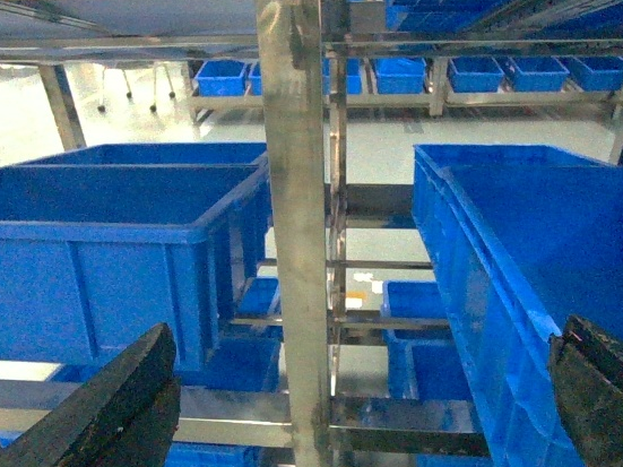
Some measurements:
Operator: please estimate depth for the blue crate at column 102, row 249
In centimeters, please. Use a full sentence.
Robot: The camera is separated from the blue crate at column 102, row 249 by 45.9 cm.
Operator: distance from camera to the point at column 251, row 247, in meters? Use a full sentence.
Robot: From the viewpoint of this photo, the point at column 251, row 247 is 0.700 m away.
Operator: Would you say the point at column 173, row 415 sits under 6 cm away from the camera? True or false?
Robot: False.
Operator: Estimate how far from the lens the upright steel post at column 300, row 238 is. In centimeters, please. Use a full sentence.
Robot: The distance between the lens and the upright steel post at column 300, row 238 is 32.6 cm.
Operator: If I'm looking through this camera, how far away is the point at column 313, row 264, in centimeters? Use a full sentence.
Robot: The z-distance from the camera to the point at column 313, row 264 is 33.7 cm.
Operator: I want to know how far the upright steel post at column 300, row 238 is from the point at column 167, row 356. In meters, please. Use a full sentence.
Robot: A string stretched from the upright steel post at column 300, row 238 to the point at column 167, row 356 would measure 0.232 m.
